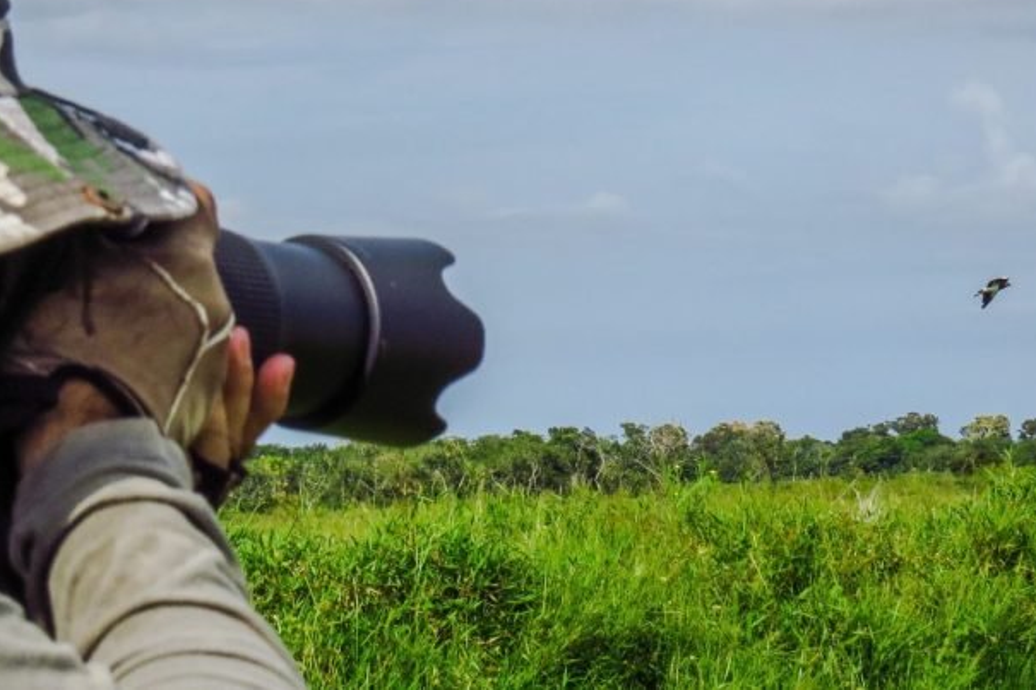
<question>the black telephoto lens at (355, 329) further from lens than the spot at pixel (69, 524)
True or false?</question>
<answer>true</answer>
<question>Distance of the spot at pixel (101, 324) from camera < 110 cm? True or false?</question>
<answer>false</answer>
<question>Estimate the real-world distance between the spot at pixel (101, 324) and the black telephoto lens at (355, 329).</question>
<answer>That's roughly 253 mm.</answer>
